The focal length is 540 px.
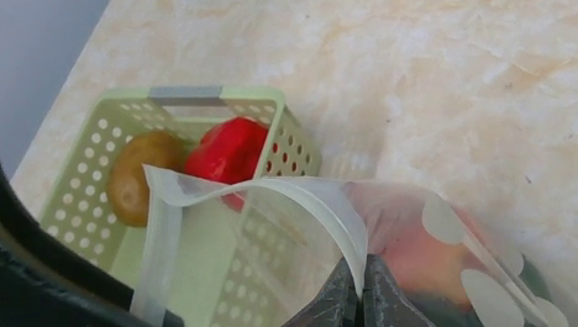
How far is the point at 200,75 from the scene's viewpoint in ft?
1.944

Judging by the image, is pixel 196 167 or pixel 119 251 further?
pixel 119 251

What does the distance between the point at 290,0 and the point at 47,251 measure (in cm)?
41.3

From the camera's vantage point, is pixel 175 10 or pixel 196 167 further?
pixel 175 10

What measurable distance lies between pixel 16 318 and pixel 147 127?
0.360 metres

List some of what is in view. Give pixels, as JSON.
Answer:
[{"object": "zipper", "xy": [315, 201]}]

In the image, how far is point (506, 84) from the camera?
15.86 inches

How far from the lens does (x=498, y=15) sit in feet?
1.429

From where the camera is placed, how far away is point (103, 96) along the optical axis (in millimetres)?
505

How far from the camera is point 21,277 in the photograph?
0.180m

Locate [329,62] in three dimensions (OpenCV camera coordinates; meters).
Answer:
(0.039, -0.095, 0.509)

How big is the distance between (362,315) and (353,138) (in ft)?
1.166

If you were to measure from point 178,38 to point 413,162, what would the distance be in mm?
347

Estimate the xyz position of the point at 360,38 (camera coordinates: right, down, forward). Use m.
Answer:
(0.068, -0.116, 0.502)

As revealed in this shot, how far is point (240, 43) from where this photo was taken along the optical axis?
0.584m

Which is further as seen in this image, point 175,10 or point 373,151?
point 175,10

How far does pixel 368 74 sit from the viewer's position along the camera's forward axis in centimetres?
47.8

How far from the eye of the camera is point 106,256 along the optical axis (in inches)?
20.37
